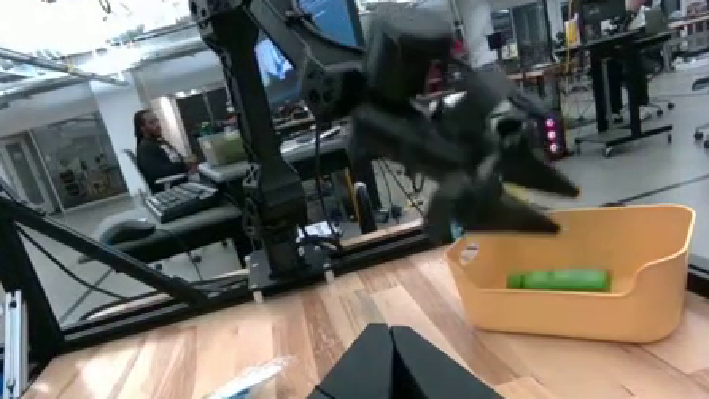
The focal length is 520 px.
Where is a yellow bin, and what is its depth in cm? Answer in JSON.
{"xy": [628, 240], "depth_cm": 51.4}
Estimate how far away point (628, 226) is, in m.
0.511
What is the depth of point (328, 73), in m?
0.483
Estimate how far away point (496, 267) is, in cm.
58.1
